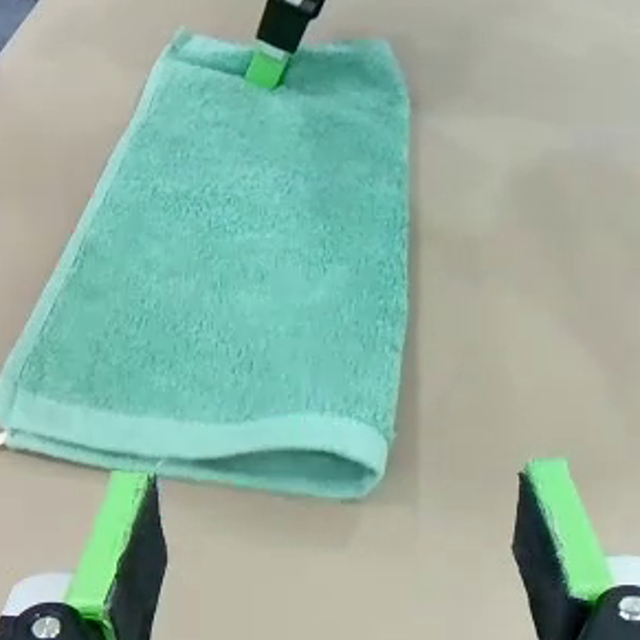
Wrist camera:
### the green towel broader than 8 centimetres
yes

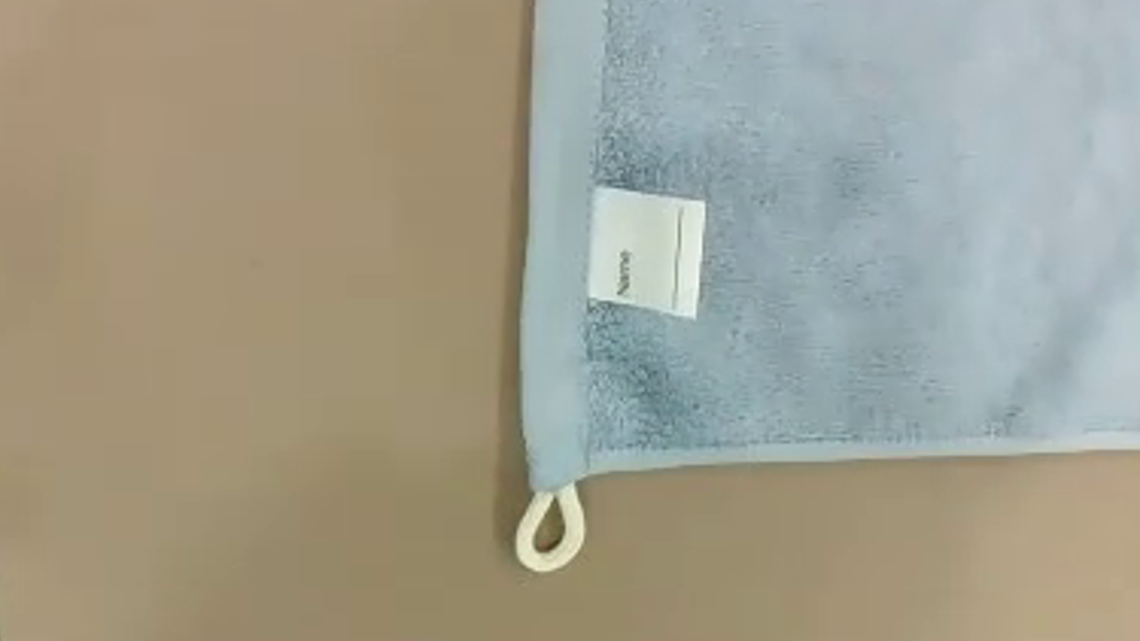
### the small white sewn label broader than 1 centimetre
yes

